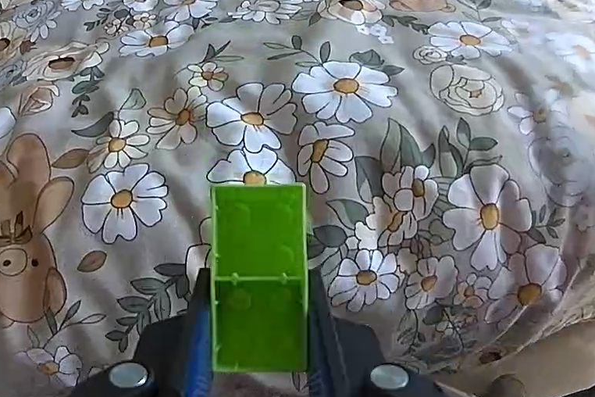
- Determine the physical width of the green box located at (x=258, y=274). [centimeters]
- 2.2 cm
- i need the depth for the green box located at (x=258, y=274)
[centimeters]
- 10.7 cm
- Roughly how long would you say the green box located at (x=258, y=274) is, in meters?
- 0.045 m
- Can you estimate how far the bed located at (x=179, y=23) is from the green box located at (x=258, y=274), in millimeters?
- 432 mm
